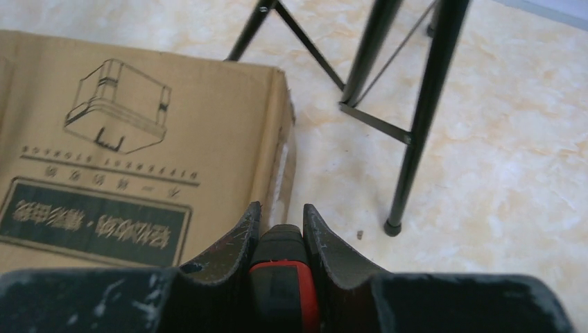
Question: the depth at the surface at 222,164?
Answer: Approximately 21.1 centimetres.

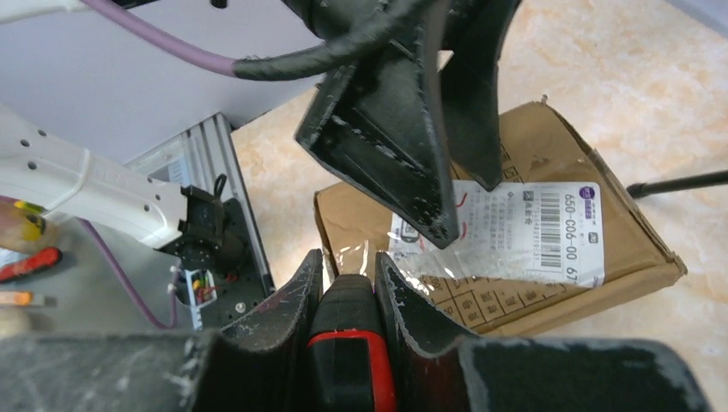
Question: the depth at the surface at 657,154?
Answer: Approximately 45.6 centimetres.

